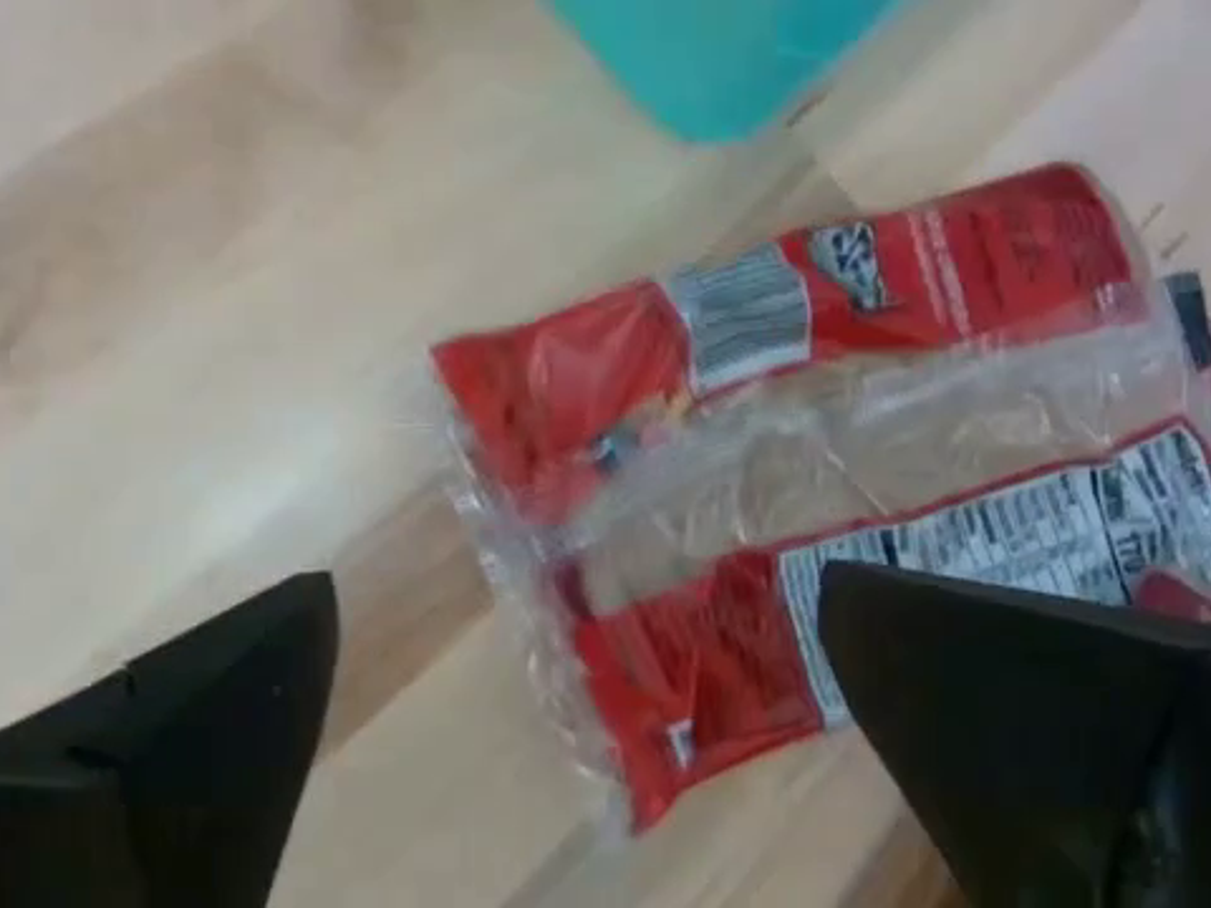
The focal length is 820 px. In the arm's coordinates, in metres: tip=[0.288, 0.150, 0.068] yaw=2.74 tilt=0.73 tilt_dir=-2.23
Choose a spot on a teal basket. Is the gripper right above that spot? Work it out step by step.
Teal basket: at (715, 61)
Spot straight below the gripper: (494, 652)
Error right in the picture ≈ 0.040 m
Error up in the picture ≈ 0.120 m
Picture right, in the arm's axes = (cos(yaw), sin(yaw)) = (cos(2.74), sin(2.74)) = (-0.920, 0.391)
Picture up, in the arm's axes = (-sin(yaw), cos(yaw)) = (-0.391, -0.920)
Move = error right × picture right + error up × picture up = 0.040 × (-0.920, 0.391) + 0.120 × (-0.391, -0.920) = (-0.084, -0.095) m
New position = tip + move = (0.288, 0.150) + (-0.084, -0.095) = (0.204, 0.055) m
Distance to move = √((-0.084)² + (-0.095)²) = 0.127 m
Lined up (within 0.02 m)? 0.127 ≥ 0.02, so no
